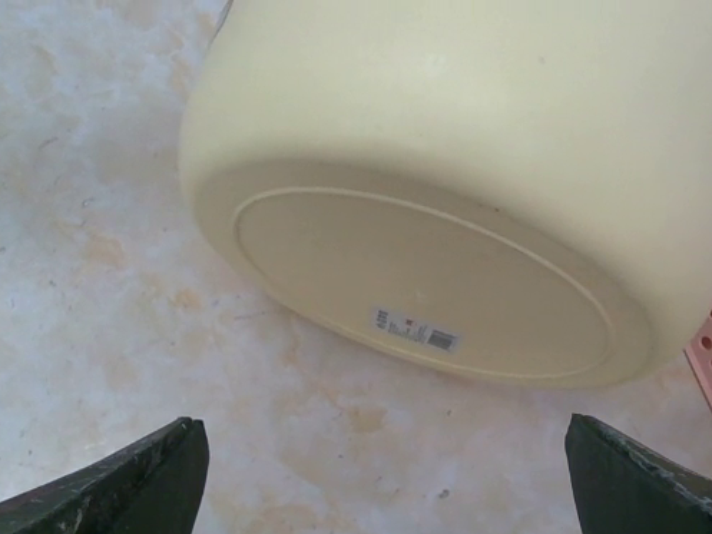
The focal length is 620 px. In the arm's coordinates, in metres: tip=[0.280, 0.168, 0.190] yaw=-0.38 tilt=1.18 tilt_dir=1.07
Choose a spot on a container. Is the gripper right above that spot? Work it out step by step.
Container: at (467, 163)
Spot straight below the gripper: (287, 487)
Gap right in the picture ≈ 0.008 m
Gap up in the picture ≈ 0.054 m
Picture right, in the arm's axes = (cos(yaw), sin(yaw)) = (cos(-0.38), sin(-0.38)) = (0.929, -0.371)
Picture up, in the arm's axes = (-sin(yaw), cos(yaw)) = (0.371, 0.929)
Move = gap right × picture right + gap up × picture up = 0.008 × (0.929, -0.371) + 0.054 × (0.371, 0.929) = (0.027, 0.047) m
Target = tip + move = (0.280, 0.168) + (0.027, 0.047) = (0.307, 0.215) m
Length of the move = √(0.027² + 0.047²) = 0.054 m
Lined up (within 0.02 m)? 0.054 ≥ 0.02, so no
